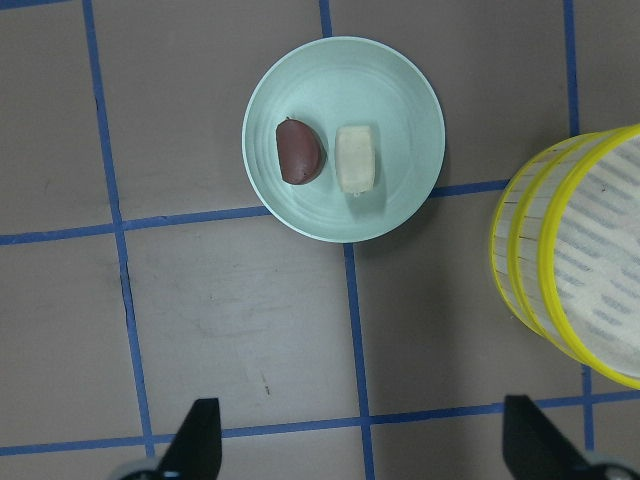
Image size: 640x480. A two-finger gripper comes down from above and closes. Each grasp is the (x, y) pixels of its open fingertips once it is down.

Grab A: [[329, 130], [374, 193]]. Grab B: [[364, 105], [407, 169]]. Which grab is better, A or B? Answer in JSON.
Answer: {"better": "A", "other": "slips"}

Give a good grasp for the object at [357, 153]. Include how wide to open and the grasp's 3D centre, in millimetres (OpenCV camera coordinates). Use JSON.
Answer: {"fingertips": [[324, 162], [382, 161]], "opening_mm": 59, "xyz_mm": [32, -81, 472]}

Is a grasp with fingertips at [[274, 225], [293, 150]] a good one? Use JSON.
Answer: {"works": false, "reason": "finger_hits_object"}

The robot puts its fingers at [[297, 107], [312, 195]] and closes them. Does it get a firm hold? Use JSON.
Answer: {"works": true}

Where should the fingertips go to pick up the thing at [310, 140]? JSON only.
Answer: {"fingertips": [[292, 194], [307, 116]]}

